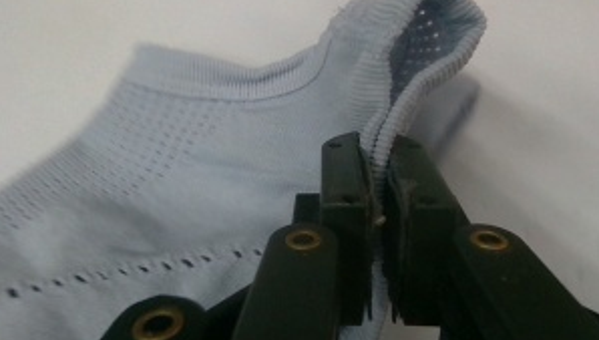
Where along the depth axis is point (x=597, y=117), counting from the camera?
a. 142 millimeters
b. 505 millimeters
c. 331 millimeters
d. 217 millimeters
a.
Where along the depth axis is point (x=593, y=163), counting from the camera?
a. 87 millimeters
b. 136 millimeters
b.
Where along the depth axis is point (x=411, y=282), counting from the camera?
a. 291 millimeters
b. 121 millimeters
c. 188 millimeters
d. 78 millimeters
d.
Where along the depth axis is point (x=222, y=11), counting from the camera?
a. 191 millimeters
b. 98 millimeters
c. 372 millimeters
a.
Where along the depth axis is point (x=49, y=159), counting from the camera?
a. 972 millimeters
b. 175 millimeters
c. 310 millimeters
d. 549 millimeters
b.
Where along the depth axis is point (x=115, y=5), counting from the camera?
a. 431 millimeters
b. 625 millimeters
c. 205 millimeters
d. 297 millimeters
c.
